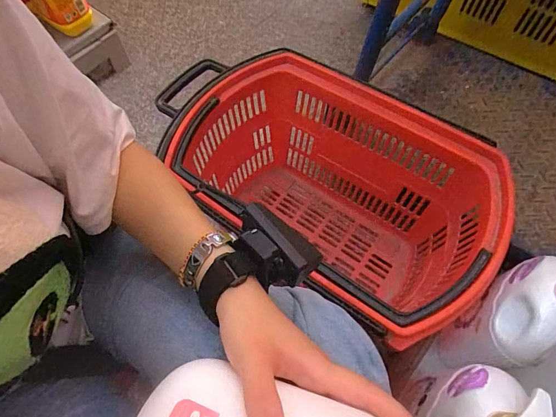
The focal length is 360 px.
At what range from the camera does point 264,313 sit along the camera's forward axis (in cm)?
24.2

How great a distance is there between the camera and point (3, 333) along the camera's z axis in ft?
0.659

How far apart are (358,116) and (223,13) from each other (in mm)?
816

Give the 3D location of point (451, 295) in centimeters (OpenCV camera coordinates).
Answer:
(21.9, 11.0, 47.6)

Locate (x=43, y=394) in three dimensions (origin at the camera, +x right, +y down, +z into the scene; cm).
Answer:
(-22.4, 17.7, 32.8)

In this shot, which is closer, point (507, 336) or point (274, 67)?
point (507, 336)

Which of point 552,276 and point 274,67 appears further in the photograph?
point 274,67

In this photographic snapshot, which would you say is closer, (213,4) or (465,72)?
(465,72)

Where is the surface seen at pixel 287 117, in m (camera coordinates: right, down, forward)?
(0.018, -0.188, 0.748)

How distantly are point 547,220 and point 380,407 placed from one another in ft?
2.320

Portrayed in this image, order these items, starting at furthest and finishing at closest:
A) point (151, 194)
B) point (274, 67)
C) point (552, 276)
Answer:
point (274, 67), point (552, 276), point (151, 194)

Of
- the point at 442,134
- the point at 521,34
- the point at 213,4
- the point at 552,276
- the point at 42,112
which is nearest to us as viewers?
the point at 42,112

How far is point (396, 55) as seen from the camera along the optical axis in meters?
0.951

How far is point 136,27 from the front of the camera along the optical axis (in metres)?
1.183

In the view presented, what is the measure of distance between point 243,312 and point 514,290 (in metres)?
0.391

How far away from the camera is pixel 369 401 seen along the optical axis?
0.203 m

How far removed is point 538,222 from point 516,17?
0.635m

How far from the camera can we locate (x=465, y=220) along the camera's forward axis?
0.623 metres

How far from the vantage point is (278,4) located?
126.6 cm

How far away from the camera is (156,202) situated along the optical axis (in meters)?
0.299

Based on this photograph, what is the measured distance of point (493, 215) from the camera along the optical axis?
0.552 metres

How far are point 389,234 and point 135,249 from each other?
59.7 centimetres

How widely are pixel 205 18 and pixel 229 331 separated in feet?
4.090
